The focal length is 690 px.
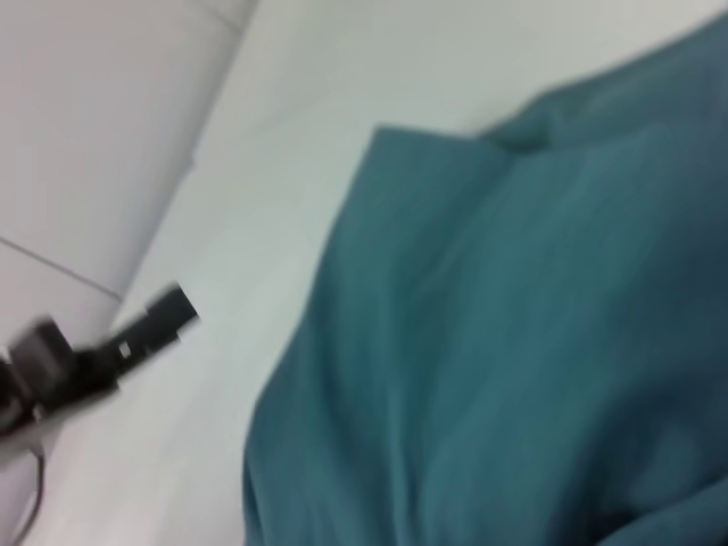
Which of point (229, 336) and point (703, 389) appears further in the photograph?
point (229, 336)

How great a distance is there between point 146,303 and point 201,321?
17.4cm

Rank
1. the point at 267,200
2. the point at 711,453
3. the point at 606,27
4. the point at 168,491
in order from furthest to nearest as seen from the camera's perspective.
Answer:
the point at 267,200
the point at 168,491
the point at 606,27
the point at 711,453

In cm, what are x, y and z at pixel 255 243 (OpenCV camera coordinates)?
(-9.5, -2.6, 56.9)

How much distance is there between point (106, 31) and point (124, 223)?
23.2 cm

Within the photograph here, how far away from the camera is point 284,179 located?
583 millimetres

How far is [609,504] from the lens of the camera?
0.224 m

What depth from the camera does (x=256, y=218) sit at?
59.2 cm

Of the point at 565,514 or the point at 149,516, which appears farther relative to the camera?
the point at 149,516

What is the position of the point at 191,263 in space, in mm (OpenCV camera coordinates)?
(-175, -12, 675)

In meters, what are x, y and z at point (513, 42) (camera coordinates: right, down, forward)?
(0.082, -0.134, 0.398)

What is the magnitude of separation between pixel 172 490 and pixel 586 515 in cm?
33.4

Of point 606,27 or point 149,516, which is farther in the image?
point 149,516

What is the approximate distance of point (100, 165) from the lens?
83.4 centimetres

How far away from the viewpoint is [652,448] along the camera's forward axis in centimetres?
21.9

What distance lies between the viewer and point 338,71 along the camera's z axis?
596 millimetres

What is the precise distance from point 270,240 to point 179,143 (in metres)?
0.407

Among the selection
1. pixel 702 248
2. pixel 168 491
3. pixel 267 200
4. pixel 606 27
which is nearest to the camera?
pixel 702 248

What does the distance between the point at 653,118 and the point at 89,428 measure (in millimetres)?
601

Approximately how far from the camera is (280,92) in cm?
69.4

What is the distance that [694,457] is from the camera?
0.208 m

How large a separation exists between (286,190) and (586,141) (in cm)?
31.0

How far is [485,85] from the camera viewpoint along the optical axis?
401 millimetres
